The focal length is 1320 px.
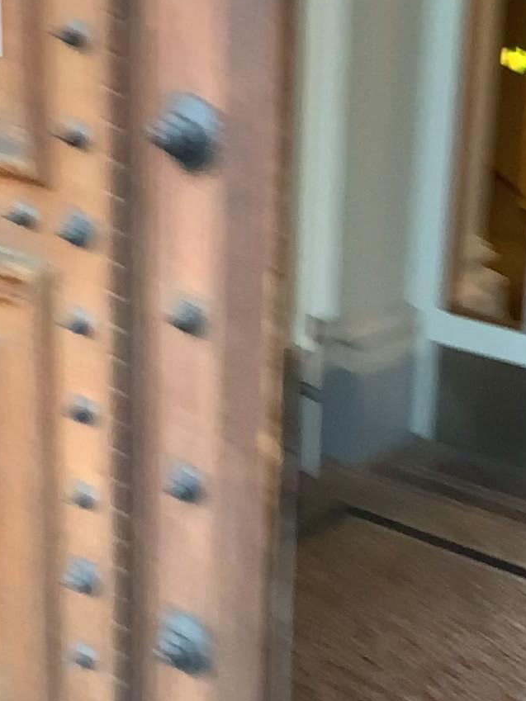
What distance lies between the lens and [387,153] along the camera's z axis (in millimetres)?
3731

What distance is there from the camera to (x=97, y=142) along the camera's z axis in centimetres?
136

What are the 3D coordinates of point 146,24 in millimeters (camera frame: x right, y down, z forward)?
(-111, -312, 1257)

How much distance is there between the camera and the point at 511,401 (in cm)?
383

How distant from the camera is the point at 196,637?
1.45 m

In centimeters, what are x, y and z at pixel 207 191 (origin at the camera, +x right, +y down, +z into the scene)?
(-5, -16, 129)

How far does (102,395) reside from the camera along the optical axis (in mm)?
1439

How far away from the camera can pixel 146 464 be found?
141 centimetres

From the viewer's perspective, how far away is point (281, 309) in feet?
4.07

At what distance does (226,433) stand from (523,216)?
2663mm

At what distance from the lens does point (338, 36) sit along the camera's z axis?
354cm

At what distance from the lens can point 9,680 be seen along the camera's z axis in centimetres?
174

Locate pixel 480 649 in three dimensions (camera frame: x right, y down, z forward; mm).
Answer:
(483, 664, 2914)
